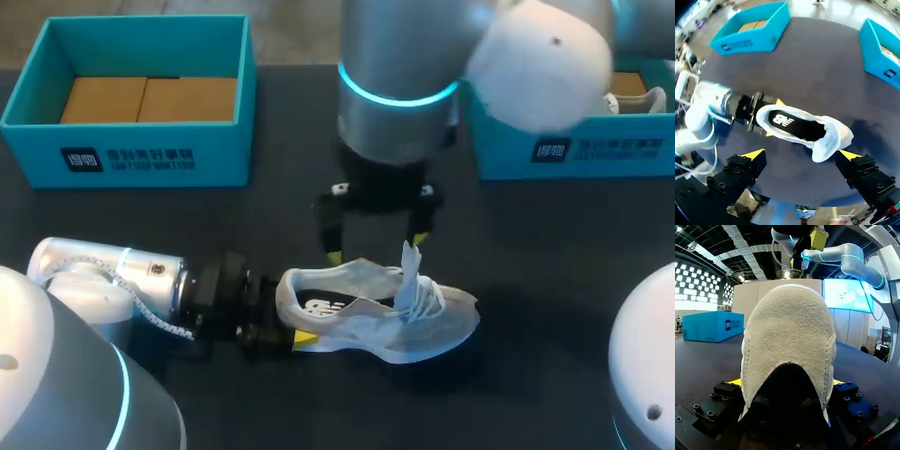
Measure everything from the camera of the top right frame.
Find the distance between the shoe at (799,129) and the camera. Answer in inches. around 11.5 in
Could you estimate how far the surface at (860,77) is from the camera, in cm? around 30.2 cm
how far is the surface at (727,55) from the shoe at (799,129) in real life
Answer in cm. around 56.4 cm
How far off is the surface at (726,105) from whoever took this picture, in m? around 0.248 m
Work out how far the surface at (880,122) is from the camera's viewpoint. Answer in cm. around 27.0 cm
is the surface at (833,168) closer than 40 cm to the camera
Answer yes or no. yes
